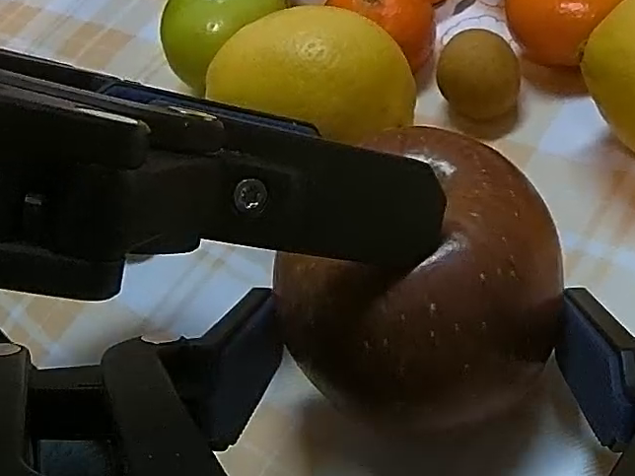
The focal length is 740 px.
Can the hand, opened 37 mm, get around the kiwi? yes
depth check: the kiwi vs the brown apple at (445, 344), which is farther the kiwi
